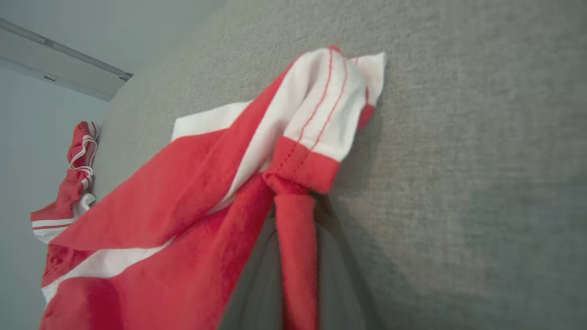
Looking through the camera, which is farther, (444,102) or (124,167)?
(124,167)

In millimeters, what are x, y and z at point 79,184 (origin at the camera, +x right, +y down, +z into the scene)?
(-323, 30, 331)

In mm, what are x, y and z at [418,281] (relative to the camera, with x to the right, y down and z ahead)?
(39, 36, 68)

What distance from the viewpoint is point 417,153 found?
0.075 m

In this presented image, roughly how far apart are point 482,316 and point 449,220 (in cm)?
2.6

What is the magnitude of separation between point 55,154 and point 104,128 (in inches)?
25.36

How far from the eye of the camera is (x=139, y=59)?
0.779 m

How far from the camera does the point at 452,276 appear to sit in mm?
63

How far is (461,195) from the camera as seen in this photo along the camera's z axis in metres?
0.066

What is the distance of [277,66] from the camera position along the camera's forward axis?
127 mm

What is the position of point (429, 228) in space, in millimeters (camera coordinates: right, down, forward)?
(42, 20, 69)

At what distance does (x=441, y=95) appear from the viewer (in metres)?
0.074

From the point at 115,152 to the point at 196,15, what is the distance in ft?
1.465

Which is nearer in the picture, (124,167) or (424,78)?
(424,78)

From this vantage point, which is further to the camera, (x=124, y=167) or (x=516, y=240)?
(x=124, y=167)

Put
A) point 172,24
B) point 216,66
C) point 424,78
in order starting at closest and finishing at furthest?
1. point 424,78
2. point 216,66
3. point 172,24

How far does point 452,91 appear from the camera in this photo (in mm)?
72

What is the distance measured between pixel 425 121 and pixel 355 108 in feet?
0.078

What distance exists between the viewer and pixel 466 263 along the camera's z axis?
0.203 feet

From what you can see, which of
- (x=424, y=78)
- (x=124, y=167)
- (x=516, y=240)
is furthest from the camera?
(x=124, y=167)

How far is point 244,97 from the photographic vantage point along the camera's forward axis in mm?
139

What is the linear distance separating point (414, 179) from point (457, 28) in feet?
0.178

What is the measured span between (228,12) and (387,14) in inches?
5.91
